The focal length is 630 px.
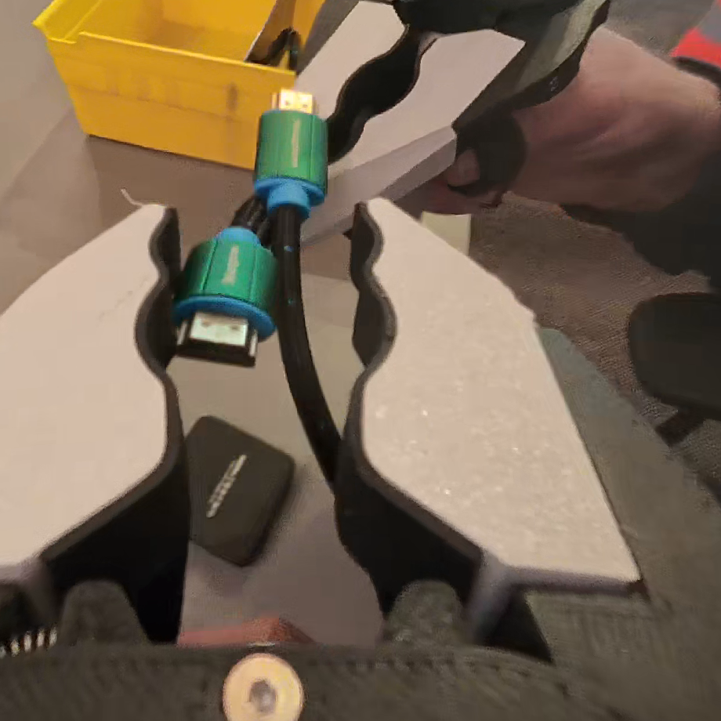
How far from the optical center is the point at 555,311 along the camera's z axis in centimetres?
137.2

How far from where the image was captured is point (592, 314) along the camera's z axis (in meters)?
1.383

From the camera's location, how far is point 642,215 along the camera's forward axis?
0.316 meters

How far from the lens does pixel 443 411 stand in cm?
8.3

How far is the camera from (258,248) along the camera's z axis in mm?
136

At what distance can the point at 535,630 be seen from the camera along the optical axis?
0.065 meters

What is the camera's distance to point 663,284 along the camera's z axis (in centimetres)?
145.1

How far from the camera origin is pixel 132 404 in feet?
0.256
